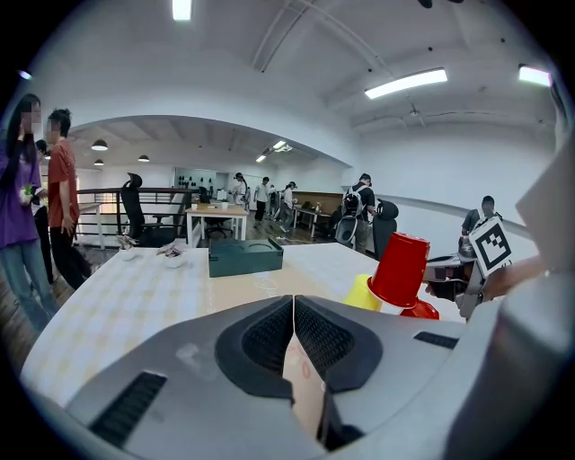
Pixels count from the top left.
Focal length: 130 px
The tall red cup near 401,268 lies at roughly 0.119m from the camera.
Pixel 305,112 lies at a distance from the yellow cup near 361,292 of about 3.006m.
The camera is separated from the yellow cup near 361,292 by 0.162m.
The range from the camera to pixel 305,112 is 2.080m.
Relative to the camera, pixel 200,137 sits at a depth of 3.792m.
The camera is separated from pixel 373,292 by 0.143m.
The camera's distance to pixel 378,274 comes out to 0.145m.
